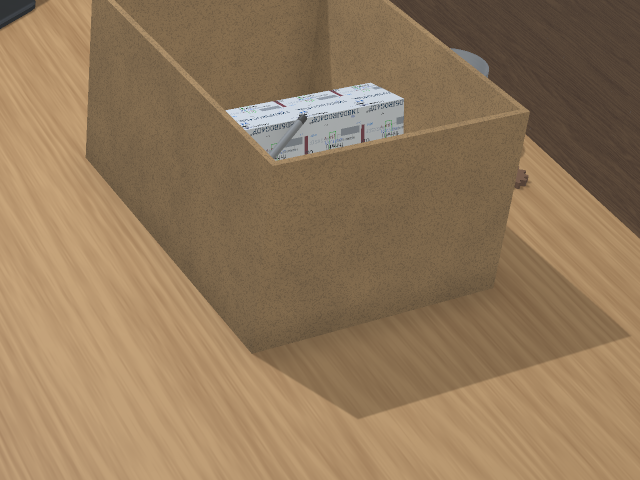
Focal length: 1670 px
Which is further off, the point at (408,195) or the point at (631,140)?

The point at (631,140).

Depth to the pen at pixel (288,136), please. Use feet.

5.6 ft.

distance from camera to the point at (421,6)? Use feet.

14.6 ft.

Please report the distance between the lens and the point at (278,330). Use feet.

5.5 ft.

